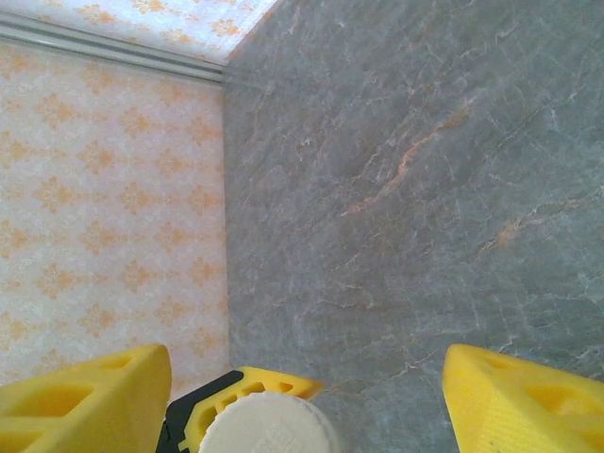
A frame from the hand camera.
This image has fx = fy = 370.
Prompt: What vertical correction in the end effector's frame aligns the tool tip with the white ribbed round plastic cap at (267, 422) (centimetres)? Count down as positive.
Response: 3

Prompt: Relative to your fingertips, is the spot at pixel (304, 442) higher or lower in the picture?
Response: lower

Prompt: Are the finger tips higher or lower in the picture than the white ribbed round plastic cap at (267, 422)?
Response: higher

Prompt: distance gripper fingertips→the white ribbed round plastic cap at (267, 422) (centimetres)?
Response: 3

